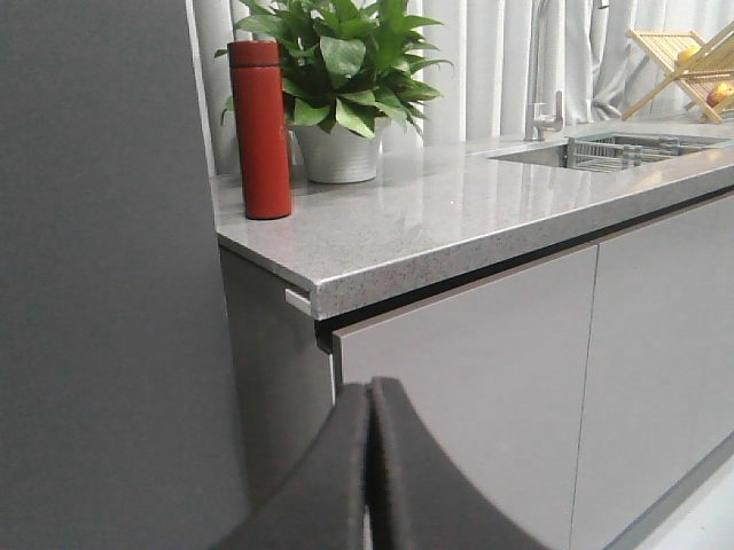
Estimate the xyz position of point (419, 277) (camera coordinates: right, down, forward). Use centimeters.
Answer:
(5.7, 1.8, 67.0)

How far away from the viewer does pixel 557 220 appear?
0.808 meters

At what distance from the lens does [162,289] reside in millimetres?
565

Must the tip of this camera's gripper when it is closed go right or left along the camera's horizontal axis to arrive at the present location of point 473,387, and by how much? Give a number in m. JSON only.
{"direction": "right", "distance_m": 0.142}

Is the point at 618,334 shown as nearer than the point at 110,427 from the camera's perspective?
No

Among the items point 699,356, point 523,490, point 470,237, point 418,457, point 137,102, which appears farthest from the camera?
point 699,356

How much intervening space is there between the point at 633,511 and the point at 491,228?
871mm

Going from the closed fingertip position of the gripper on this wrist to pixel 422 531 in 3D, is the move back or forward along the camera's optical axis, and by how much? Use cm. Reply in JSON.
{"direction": "back", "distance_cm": 5.2}

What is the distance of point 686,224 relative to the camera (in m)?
1.066

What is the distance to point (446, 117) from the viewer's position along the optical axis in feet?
5.015

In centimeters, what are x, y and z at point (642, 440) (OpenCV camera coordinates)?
(57.0, 37.3, 119.1)

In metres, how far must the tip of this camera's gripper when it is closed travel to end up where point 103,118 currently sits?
0.467

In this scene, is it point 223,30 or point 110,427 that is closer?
point 110,427

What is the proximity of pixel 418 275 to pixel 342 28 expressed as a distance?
19.78 inches

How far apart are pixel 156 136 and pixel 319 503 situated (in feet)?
1.695

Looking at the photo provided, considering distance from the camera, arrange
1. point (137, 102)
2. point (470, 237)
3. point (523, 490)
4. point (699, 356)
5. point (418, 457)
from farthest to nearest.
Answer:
point (699, 356), point (523, 490), point (470, 237), point (137, 102), point (418, 457)

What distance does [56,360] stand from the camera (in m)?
0.516

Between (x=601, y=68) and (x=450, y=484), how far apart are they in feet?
6.978

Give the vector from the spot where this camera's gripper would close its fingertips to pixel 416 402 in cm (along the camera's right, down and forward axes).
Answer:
(5.8, 14.8, 60.4)

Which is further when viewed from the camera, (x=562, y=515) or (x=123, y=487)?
(x=562, y=515)

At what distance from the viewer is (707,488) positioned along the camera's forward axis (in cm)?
149.3

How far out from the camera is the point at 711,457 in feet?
4.985

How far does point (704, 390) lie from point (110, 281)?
1.356 meters

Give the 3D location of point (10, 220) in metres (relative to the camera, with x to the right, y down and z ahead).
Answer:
(-0.297, -0.035, 0.467)

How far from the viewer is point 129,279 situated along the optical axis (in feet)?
1.779

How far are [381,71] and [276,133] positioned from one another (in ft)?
0.973

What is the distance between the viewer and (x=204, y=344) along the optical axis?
0.608 metres
